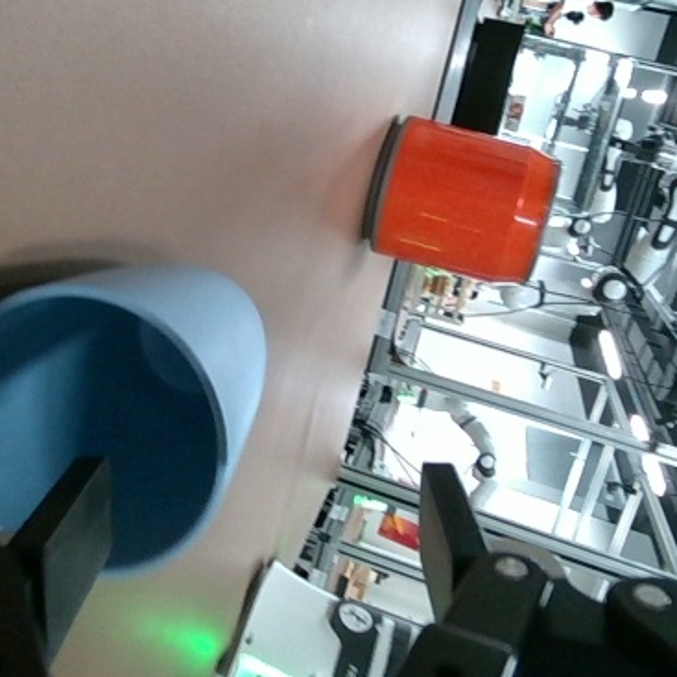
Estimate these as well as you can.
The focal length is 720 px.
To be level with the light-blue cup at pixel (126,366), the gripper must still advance 9 centimeters.
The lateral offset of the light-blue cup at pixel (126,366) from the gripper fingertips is 6 centimeters left.
